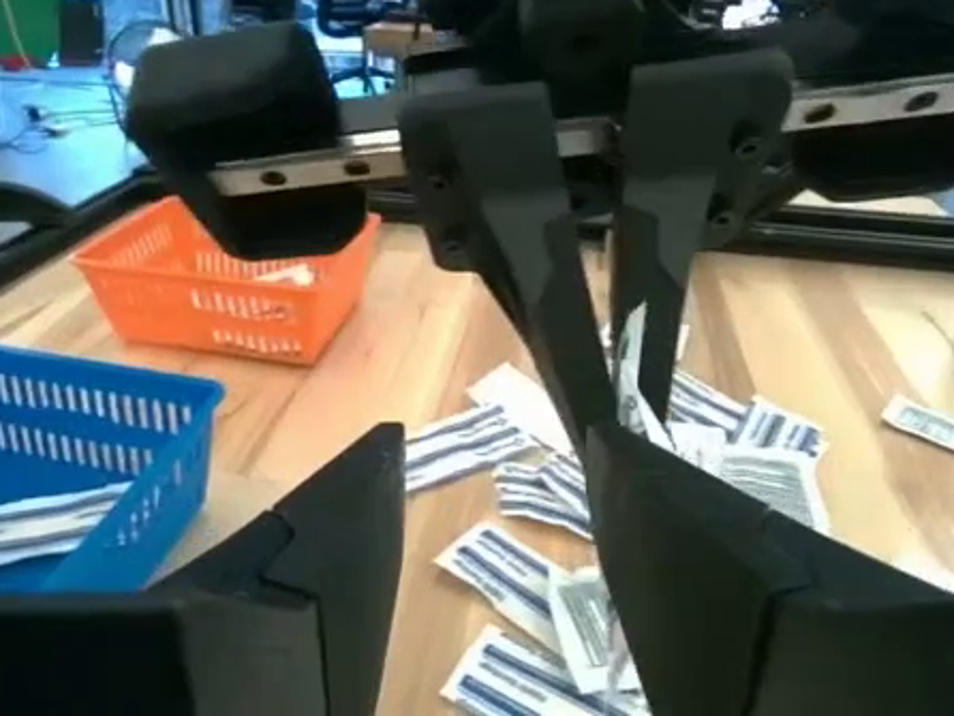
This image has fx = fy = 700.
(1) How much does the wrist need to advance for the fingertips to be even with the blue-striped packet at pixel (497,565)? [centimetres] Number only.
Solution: 13.1
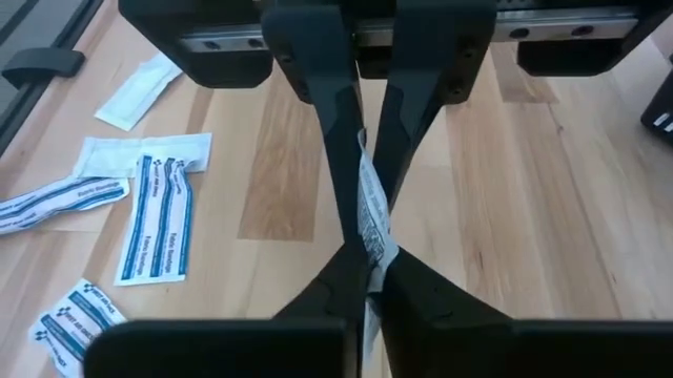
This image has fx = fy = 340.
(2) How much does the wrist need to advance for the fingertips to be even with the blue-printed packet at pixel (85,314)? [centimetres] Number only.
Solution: 4.8
